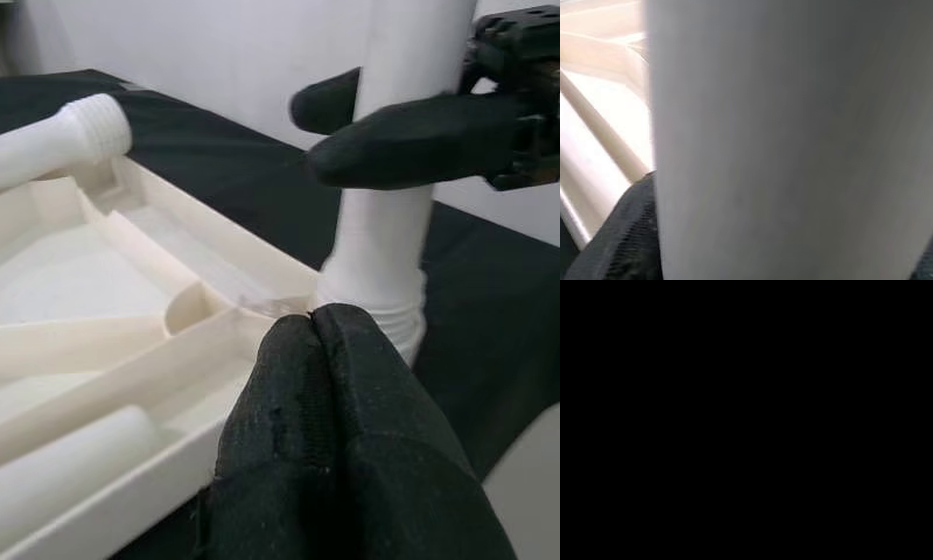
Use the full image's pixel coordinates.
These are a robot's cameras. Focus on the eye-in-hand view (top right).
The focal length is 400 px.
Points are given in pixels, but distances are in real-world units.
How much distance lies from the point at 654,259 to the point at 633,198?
0.014 meters

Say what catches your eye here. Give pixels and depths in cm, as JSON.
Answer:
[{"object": "leg", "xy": [818, 130], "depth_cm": 4.9}]

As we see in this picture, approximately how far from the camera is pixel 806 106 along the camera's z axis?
0.048 metres

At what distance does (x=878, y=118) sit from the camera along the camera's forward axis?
0.158 feet

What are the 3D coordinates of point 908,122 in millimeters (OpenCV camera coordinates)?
(19, -2, 49)

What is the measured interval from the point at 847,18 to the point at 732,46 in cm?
1.3

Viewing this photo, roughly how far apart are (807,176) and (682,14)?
1.00 inches

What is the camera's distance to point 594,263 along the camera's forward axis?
0.061 meters

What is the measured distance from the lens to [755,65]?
1.83 inches

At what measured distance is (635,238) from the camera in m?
0.064

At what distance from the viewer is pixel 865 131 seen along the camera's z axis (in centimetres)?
4.9

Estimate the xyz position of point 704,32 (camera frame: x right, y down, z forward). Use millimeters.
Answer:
(-5, -13, 47)

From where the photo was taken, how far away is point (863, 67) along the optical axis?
0.045 m

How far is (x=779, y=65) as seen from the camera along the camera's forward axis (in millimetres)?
46
